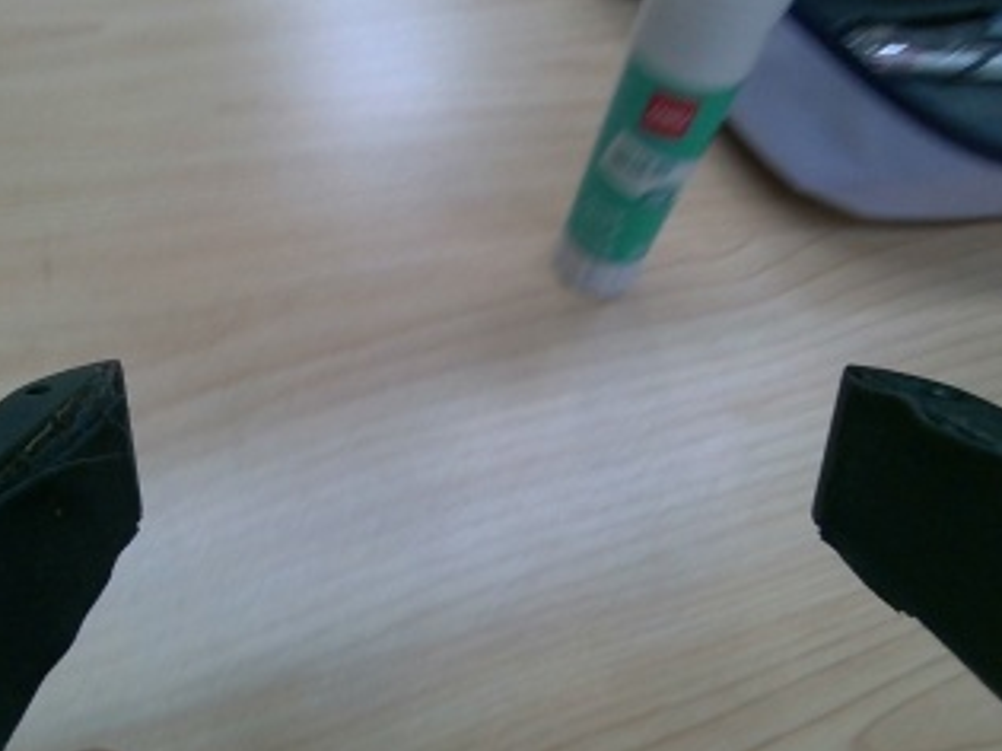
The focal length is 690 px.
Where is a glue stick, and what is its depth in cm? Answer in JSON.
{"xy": [701, 33], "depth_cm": 13.1}
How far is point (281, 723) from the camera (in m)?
0.140
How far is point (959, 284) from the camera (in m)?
0.211
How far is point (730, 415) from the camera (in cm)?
18.1
